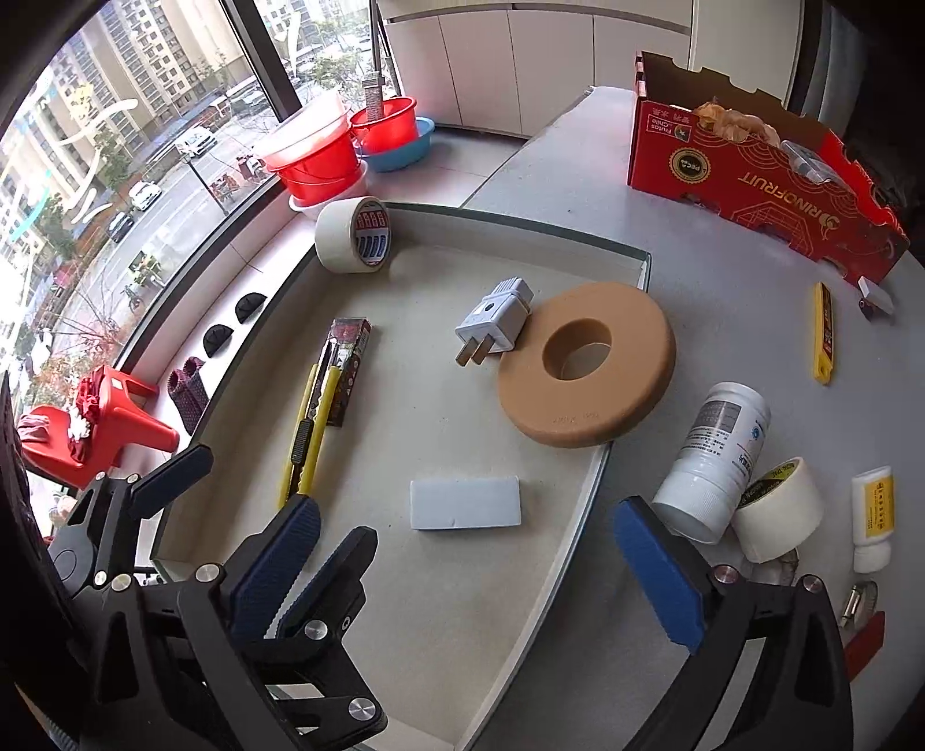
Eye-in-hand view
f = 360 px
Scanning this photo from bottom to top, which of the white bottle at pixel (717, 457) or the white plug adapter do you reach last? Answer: The white plug adapter.
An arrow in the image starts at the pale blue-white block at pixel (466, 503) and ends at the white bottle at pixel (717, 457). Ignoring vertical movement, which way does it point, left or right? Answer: Right.
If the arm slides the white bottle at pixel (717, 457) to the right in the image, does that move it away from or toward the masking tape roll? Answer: Away from.
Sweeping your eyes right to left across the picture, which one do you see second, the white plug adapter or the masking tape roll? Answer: The masking tape roll.
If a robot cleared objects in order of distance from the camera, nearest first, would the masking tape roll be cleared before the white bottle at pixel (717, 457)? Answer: No.
